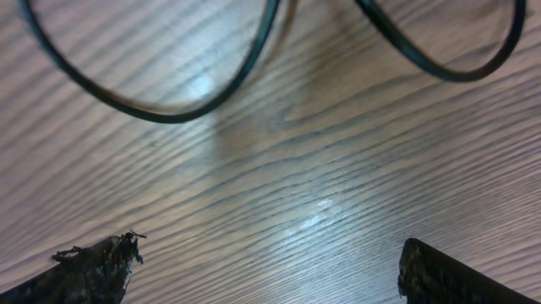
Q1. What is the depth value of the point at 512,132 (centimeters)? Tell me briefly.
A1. The z-distance from the camera to the point at 512,132 is 16.0 cm.

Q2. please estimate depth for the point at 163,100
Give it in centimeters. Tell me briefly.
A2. In this image, the depth of the point at 163,100 is roughly 16.1 cm.

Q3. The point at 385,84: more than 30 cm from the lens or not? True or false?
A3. false

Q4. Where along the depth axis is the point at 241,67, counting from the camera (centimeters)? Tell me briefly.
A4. The point at 241,67 sits 15.3 cm from the camera.

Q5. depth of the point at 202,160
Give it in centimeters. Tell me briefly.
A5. Relative to the camera, the point at 202,160 sits at a depth of 17.3 cm.

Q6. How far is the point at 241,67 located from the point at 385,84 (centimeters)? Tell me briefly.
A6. Between the point at 241,67 and the point at 385,84, the distance is 8.1 cm.

